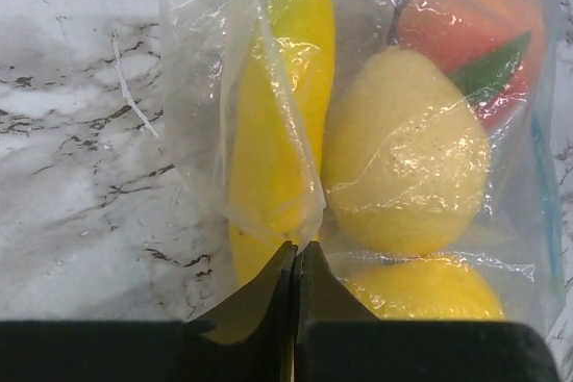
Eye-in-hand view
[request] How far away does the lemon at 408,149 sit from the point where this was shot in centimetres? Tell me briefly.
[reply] 16.3 cm from the camera.
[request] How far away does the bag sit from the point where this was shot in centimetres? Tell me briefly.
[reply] 18.2 cm from the camera.
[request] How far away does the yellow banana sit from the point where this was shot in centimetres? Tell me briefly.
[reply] 14.2 cm from the camera.
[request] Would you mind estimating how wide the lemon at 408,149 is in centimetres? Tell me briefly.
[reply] The lemon at 408,149: about 7.3 cm.
